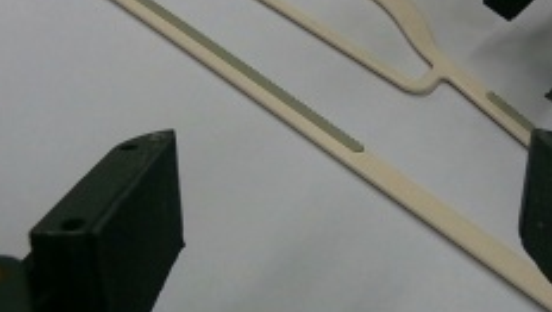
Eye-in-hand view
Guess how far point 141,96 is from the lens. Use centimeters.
23.3
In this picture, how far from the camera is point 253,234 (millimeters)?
197
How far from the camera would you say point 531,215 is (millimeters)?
96
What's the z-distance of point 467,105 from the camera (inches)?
9.7
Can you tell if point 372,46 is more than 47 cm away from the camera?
No
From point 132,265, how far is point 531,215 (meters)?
0.072
